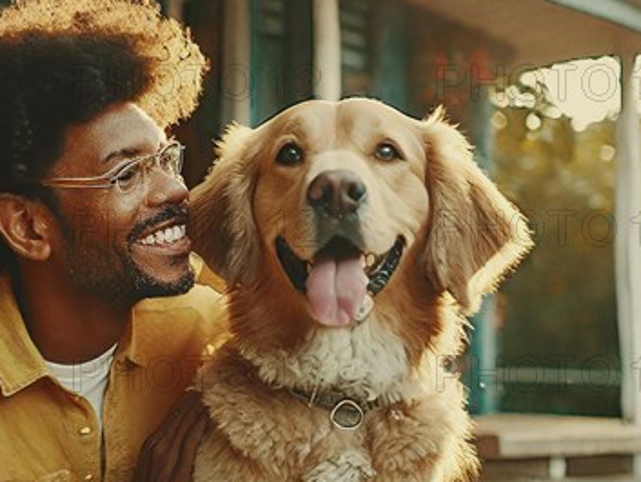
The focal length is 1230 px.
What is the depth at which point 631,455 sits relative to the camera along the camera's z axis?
6.88 meters

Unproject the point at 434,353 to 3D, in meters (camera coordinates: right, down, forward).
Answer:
(0.25, 0.25, 2.75)

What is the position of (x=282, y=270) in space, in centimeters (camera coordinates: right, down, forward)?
(-8, 6, 261)

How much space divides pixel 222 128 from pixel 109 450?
3.91 m

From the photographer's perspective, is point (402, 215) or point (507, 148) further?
point (507, 148)

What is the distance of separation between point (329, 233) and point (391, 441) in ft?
1.47

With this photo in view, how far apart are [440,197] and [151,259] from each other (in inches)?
26.2

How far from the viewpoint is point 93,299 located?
9.62 feet

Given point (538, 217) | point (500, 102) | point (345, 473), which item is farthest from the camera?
point (538, 217)

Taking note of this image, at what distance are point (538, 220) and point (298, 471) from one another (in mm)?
11929

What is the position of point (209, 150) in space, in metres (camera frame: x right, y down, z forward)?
(-0.60, -0.50, 6.71)

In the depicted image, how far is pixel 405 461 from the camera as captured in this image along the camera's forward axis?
2.52 metres

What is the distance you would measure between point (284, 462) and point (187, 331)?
0.72 metres

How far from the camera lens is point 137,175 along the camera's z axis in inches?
113

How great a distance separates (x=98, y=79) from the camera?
292 cm

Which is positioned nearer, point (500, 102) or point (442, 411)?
point (442, 411)

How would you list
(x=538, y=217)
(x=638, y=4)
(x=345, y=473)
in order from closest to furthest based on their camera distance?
1. (x=345, y=473)
2. (x=638, y=4)
3. (x=538, y=217)

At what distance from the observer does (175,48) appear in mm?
3235

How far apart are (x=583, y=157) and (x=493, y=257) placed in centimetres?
1363

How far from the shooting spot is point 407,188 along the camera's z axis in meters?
2.62

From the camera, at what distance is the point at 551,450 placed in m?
5.69

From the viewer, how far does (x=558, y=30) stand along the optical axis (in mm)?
7653

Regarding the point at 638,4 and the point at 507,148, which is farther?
the point at 507,148
